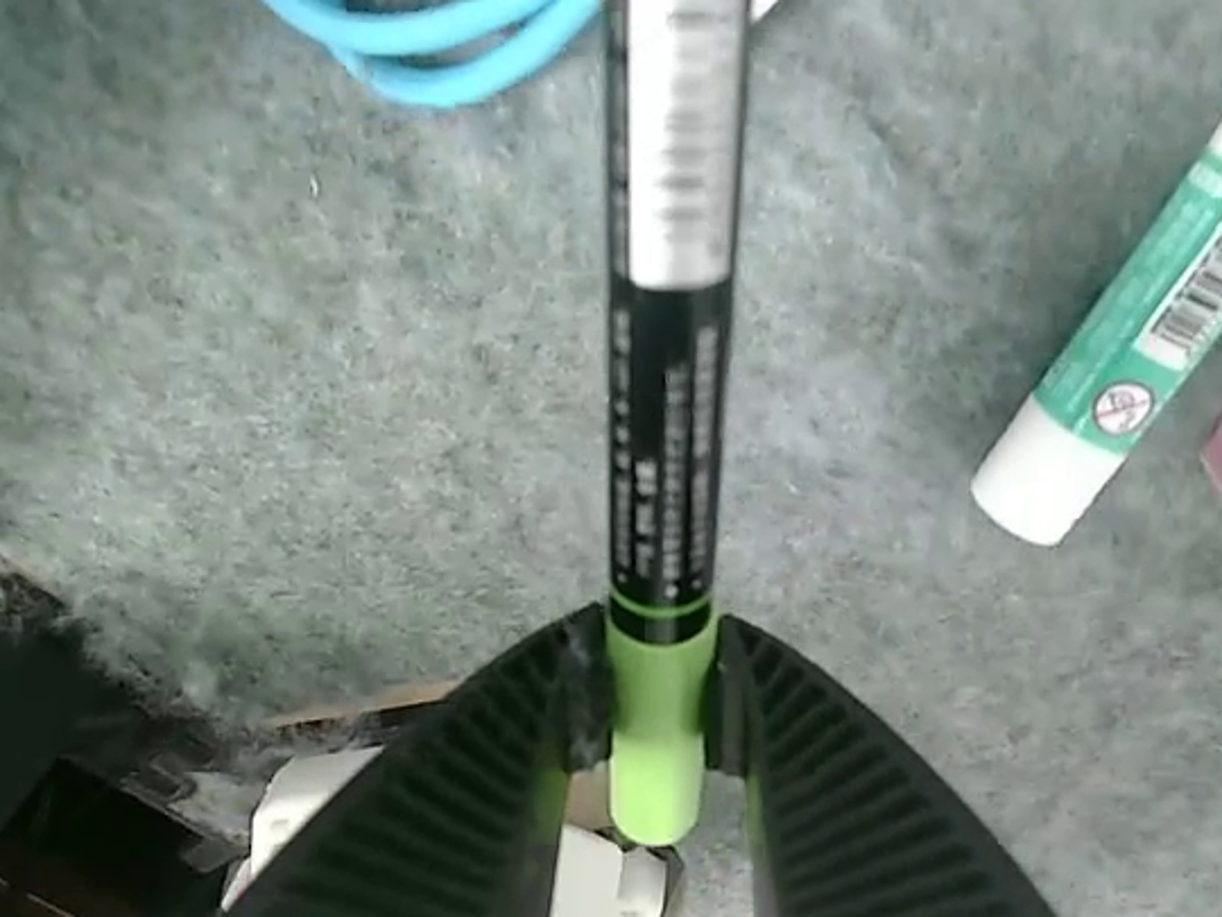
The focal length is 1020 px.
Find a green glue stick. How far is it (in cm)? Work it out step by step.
Position in the image: (1162, 302)
Endpoints: (1115, 276), (1207, 349)
Size in the image = sqrt((1207 - 1115)**2 + (349 - 276)**2) = 117 px
Real size ~ 1.9 cm
Depth = focal length * real size / size in the image = 1020 * 1.9 / 117 = 16.6 cm
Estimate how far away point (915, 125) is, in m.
0.167
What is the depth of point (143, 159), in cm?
17.4
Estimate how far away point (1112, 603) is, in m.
0.213
